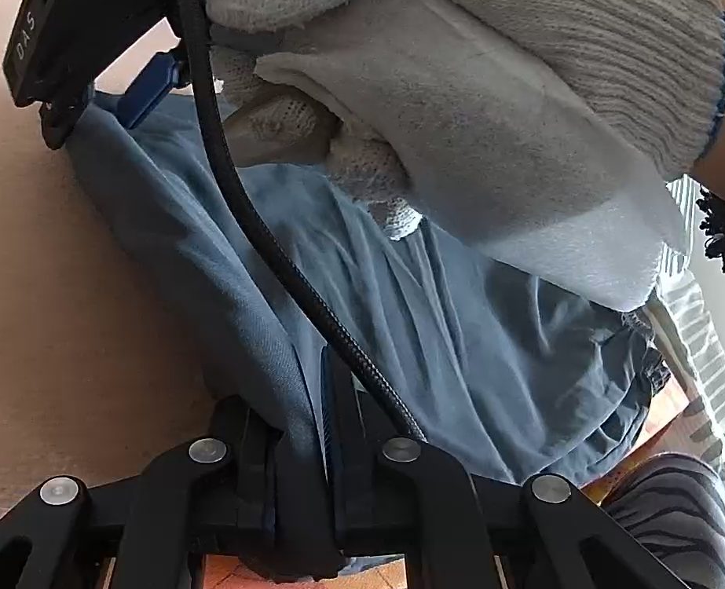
Which is closer to where the photo was taken from, pixel column 395, row 67 or pixel column 189, row 158?
A: pixel column 189, row 158
B: pixel column 395, row 67

B

Looking at this photo, what's the depth of the knitted white work glove at column 479, row 24?
A: 0.9in
B: 1.3in
C: 2.9in
D: 2.0in

C

What's the camera depth reading for pixel column 76, row 372?
A: 9.4in
B: 5.7in

B

Okay, how far behind pixel column 195, row 508 does pixel column 299, row 45 sit?
A: 0.4in
B: 1.8in
C: 0.2in
D: 0.9in

D

Depth of pixel column 429, row 504 from the viewer?
A: 2.7in
B: 4.8in

A

What distance is pixel column 304, row 9 from the camera at?
A: 6.3in
B: 1.6in
C: 3.2in

C

how far between pixel column 195, row 508 and the knitted white work glove at column 479, row 24
A: 1.9in
B: 3.7in

B

